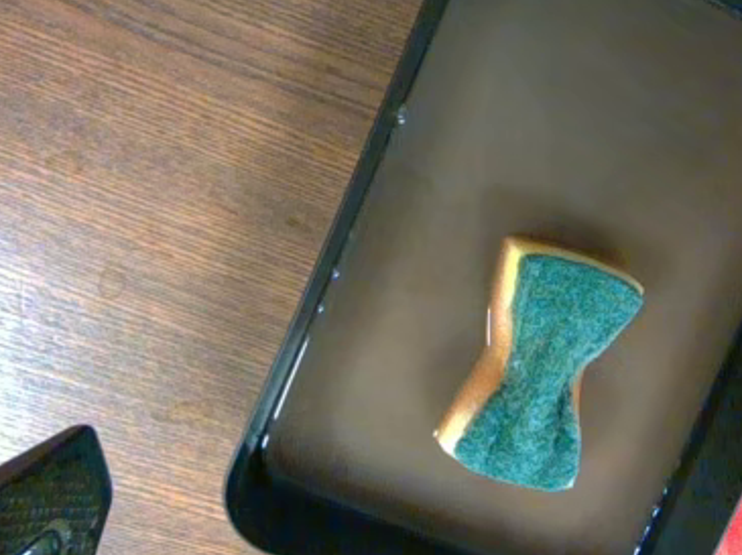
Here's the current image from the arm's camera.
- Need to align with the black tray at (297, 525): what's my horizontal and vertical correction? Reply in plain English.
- To center the black tray on the tool axis, the gripper moves 5.5 cm left and 15.1 cm down.
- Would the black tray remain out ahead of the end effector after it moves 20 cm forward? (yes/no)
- no
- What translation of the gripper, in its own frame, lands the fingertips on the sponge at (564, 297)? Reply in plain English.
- The hand-frame displacement from the fingertips to the sponge at (564, 297) is 4.9 cm right, 6.3 cm down and 14.2 cm forward.
